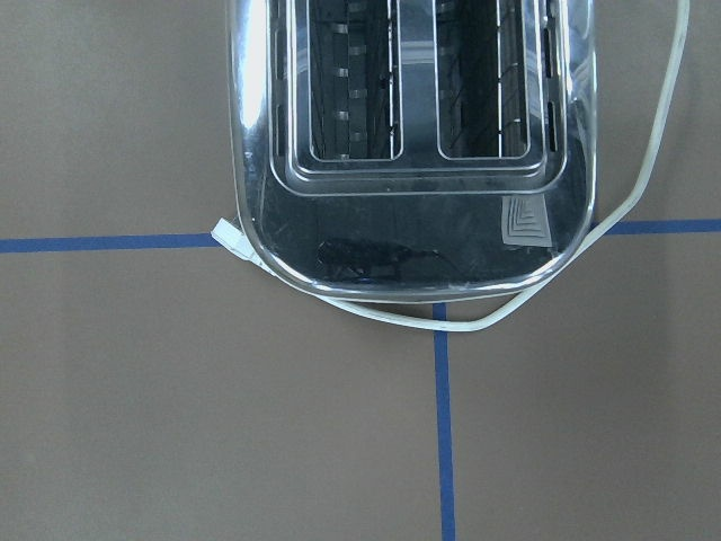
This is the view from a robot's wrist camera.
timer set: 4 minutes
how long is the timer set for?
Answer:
4 minutes
farther from camera: the point at column 362, row 174 than the point at column 299, row 321? Reply YES or NO.
Answer:
NO
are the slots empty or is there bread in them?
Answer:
the slots look empty.
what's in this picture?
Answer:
a shiny metal appliance with two long slots sits on a grey-brown surface marked with blue lines, with a white cord running around it.
When you look at this picture and think about how far things are from the camera, which would you say is nearer, the point at column 78, row 502 or the chrome toaster located at column 417, row 135?
Answer:
the chrome toaster located at column 417, row 135
The point at column 107, row 88 is how far from the camera in centimetres?
Answer:
40.7 cm
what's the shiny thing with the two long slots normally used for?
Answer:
it's for toasting slices of bread.
How far away from the viewer does the point at column 614, row 389 sit in centimetres?
Answer:
40.2 cm
